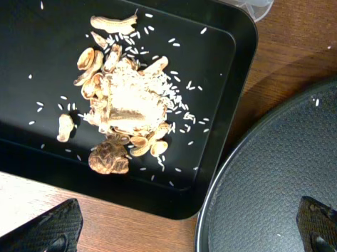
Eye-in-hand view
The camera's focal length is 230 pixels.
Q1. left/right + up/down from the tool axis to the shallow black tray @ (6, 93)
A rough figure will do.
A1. 19 centimeters to the left and 0 centimeters up.

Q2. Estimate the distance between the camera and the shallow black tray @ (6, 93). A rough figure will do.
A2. The camera is 23 centimeters from the shallow black tray @ (6, 93).

